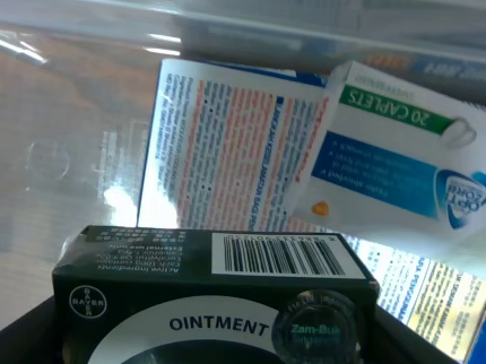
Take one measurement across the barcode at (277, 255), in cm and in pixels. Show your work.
Real span ≈ 3.0 cm
Edge pixels: (212, 254), (350, 257)
Span in the image = √((350 - 212)² + (257 - 254)²) = 138 px
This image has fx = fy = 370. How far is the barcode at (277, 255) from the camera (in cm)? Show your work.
Depth = focal length · real span / span in the image = 370 · 3.0 / 138 = 8.0 cm
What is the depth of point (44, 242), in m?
0.18
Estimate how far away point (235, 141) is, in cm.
13.0
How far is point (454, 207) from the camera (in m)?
0.12
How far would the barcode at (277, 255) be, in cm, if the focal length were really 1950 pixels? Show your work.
Depth = focal length · real span / span in the image = 1950 · 3.0 / 138 = 42.4 cm
